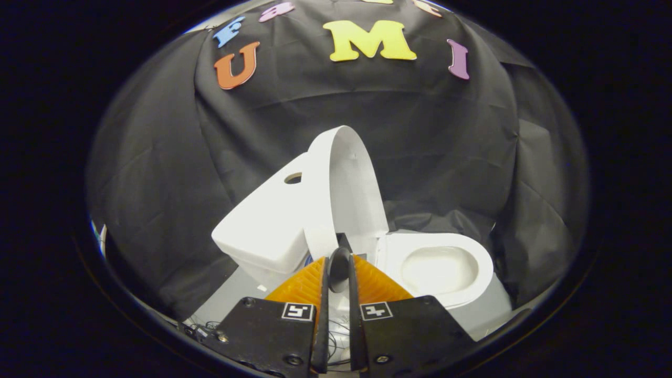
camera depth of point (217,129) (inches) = 28.2
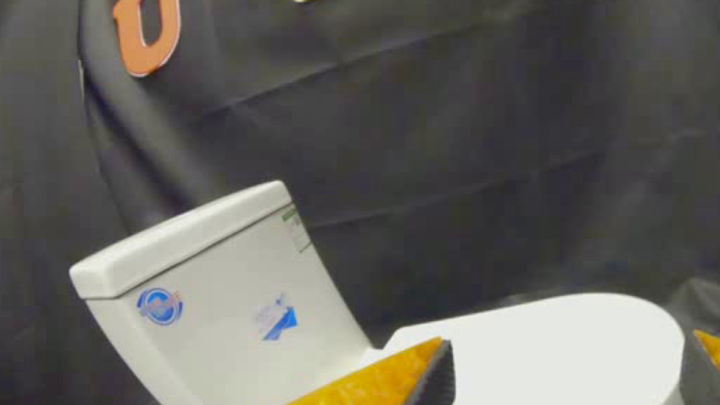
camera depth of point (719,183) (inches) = 30.6
